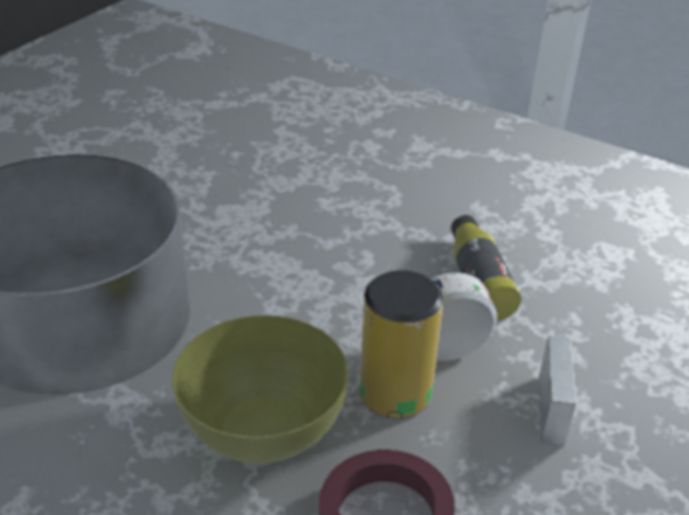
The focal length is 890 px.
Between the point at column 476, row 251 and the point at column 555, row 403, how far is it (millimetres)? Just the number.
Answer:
222
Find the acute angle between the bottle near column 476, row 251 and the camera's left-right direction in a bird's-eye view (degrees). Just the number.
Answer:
80
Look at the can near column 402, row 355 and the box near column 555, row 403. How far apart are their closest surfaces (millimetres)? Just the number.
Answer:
99
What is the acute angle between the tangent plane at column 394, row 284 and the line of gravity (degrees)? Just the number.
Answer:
90
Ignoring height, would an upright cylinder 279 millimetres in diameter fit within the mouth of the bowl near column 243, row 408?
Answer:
no
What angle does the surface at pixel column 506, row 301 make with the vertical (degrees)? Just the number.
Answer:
0
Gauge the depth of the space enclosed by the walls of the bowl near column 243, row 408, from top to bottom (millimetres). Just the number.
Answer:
68
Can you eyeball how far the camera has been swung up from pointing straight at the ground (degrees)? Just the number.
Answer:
53
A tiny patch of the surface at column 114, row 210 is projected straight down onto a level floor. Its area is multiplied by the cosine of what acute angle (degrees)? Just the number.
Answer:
89
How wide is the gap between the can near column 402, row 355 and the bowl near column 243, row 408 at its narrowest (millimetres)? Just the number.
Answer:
20
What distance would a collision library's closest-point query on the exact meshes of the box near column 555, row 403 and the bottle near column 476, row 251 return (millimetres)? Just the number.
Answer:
82
